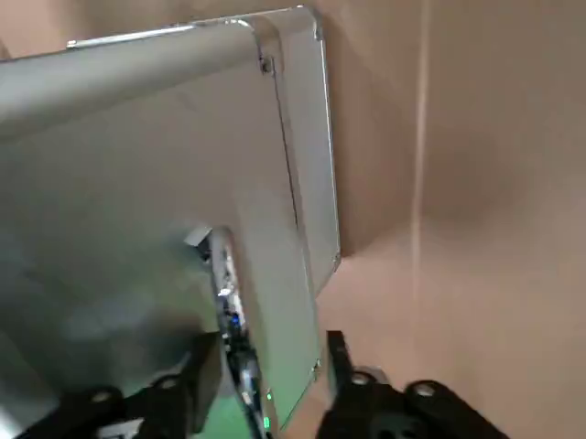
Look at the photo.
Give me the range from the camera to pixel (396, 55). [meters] 0.255
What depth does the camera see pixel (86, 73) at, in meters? 0.108
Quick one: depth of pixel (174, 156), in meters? 0.139
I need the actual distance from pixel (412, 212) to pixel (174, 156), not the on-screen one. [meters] 0.233
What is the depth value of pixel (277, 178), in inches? 8.2
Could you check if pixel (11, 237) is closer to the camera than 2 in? nope
